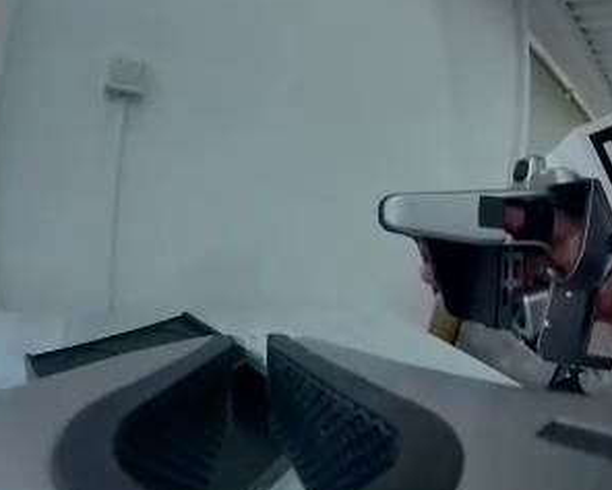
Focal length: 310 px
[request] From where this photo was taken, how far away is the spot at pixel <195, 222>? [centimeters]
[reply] 74.4 centimeters.
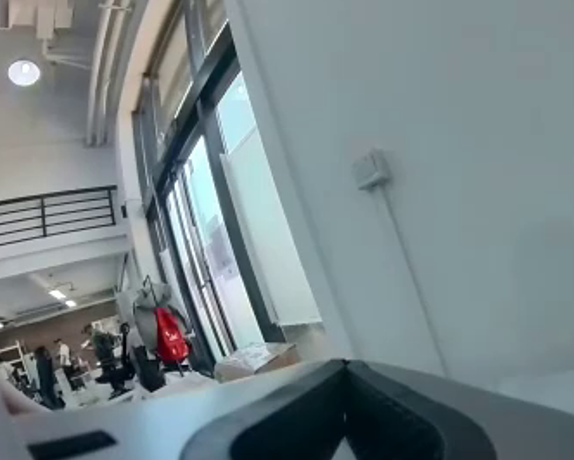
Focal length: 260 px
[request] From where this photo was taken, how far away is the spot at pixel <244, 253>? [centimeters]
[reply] 187.0 centimeters.
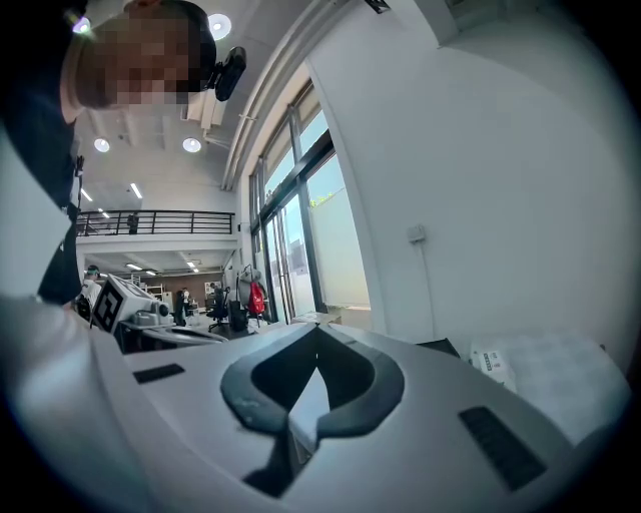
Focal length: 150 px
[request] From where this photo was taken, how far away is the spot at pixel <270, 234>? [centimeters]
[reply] 301.8 centimeters.
